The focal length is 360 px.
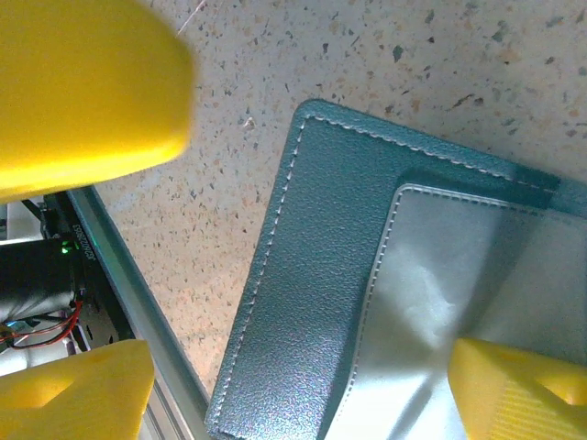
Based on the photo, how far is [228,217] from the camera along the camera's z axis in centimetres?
16.8

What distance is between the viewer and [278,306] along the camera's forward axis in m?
0.091

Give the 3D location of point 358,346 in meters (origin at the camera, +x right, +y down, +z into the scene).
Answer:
(0.016, 0.032, 0.092)

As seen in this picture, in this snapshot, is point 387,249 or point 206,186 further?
point 206,186

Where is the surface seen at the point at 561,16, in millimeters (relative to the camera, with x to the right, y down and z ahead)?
(59, -46, 78)

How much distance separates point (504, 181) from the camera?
0.261 feet

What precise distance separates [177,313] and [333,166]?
0.555 ft

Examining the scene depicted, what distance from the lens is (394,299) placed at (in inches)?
3.46

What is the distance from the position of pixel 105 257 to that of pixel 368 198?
0.266m

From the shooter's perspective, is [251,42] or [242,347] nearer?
[242,347]

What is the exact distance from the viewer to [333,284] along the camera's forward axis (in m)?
0.088

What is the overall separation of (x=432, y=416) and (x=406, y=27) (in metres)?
0.109

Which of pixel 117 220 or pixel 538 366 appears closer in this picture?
pixel 538 366

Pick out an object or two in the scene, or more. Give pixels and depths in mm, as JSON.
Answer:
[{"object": "metal rail", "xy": [119, 275], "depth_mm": 277}]

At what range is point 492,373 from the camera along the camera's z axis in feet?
0.243

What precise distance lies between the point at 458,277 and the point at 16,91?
0.286 feet

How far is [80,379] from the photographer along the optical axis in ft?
0.227

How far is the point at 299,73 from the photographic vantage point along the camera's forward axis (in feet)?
0.428
